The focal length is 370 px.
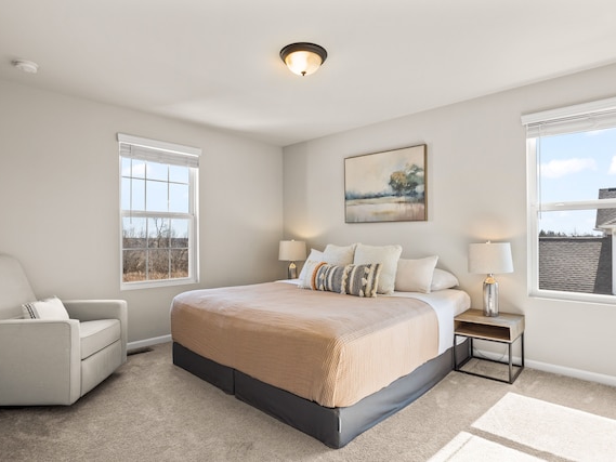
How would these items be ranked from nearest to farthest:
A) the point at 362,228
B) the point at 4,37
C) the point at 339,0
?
1. the point at 339,0
2. the point at 4,37
3. the point at 362,228

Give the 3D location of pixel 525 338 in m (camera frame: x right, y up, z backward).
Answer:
(1.93, -0.95, -3.25)

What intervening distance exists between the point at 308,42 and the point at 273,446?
254 cm

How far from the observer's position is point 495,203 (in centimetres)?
345

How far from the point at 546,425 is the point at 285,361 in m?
1.65

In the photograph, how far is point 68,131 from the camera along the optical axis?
137 inches

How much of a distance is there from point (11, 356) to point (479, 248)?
3.56 m

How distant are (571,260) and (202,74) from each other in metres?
3.48

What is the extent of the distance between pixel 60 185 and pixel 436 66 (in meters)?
3.45

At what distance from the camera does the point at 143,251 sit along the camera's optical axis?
159 inches

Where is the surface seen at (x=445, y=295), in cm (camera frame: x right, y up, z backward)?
(122, -58, -326)

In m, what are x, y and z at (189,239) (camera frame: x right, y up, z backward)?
(-1.40, -0.10, -4.41)

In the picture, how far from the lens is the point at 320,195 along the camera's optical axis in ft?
16.3

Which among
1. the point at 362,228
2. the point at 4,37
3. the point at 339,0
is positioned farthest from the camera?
the point at 362,228

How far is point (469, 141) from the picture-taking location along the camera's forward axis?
11.9 ft

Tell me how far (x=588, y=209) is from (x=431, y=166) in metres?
1.43

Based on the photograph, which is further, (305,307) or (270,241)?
(270,241)

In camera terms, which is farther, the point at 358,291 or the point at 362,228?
the point at 362,228

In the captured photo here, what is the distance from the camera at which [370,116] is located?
411 cm

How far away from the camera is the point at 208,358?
9.46 ft

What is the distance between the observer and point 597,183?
3.04 meters

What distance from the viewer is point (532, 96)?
325 centimetres
